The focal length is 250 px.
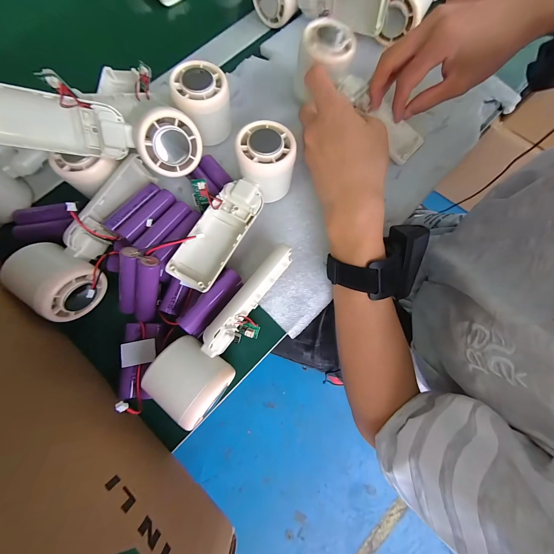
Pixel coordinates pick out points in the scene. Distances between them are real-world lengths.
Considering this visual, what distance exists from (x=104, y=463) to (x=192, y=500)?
0.241 feet

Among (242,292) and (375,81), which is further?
(375,81)

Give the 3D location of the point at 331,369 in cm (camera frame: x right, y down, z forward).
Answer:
(9.5, 16.1, 43.9)

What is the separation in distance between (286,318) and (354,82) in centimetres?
26.4

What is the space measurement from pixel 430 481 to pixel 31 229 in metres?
0.42

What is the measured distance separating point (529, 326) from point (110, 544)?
0.26 m

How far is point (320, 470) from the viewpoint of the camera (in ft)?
2.79

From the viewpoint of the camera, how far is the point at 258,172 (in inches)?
8.78

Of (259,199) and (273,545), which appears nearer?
(259,199)

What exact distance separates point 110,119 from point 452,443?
1.182ft

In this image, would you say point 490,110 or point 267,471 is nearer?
point 490,110

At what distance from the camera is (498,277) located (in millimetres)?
209

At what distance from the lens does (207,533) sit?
0.18 m

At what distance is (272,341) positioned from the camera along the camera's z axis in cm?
24.7

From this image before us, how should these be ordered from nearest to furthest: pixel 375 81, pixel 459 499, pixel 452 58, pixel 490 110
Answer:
pixel 459 499 → pixel 452 58 → pixel 375 81 → pixel 490 110

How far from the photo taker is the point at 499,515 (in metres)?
0.14

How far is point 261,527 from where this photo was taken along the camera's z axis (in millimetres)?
808

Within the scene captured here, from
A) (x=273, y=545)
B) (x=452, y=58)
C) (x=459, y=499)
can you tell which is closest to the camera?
(x=459, y=499)

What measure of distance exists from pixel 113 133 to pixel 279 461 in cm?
101.8

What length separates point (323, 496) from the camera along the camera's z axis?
82.4cm

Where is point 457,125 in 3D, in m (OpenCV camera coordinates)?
(0.212, -0.177, 0.295)

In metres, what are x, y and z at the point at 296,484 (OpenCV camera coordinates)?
(0.065, 0.697, 0.845)

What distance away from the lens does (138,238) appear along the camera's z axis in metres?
0.23
